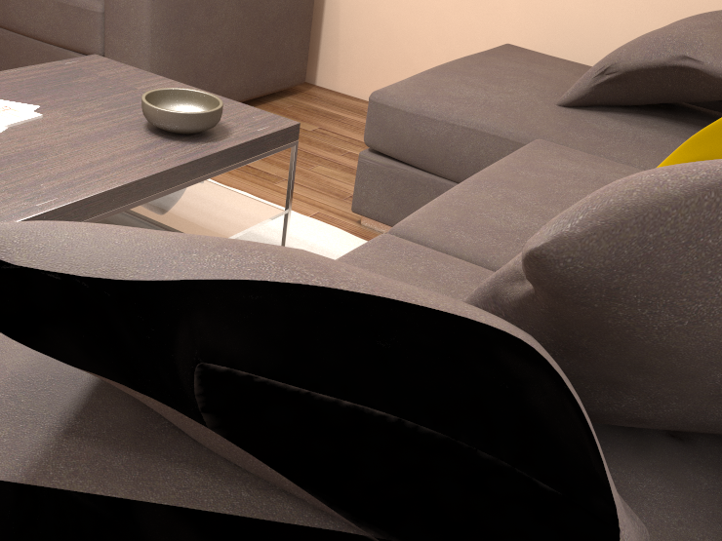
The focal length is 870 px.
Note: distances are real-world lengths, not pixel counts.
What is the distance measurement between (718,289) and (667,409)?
259 mm

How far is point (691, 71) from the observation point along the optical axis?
2.77 m

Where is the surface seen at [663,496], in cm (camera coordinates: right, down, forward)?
(45, 33, 127)

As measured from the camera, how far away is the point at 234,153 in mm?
2358

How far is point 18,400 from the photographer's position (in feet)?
3.21

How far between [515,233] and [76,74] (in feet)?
4.96

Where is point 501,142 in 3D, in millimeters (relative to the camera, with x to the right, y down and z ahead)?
(467, -426, 2891)

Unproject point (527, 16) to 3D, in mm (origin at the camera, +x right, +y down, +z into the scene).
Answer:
(806, -1234, 4202)

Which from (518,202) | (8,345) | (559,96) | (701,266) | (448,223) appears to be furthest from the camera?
(559,96)

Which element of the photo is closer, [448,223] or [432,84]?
[448,223]

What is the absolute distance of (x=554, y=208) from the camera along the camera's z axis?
86.7 inches

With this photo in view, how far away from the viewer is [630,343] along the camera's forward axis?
1028 mm

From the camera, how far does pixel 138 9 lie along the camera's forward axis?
3.56 m

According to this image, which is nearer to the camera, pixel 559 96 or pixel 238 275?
pixel 238 275

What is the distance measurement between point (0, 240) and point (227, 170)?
1.49m

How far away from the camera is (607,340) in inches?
41.2

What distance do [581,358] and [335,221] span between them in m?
2.29

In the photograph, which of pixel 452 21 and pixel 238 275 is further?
pixel 452 21

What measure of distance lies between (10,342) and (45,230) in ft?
0.70

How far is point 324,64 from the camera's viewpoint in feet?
16.1

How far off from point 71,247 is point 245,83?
3.49 metres

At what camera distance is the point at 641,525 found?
110 centimetres

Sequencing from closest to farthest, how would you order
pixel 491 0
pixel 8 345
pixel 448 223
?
pixel 8 345 → pixel 448 223 → pixel 491 0
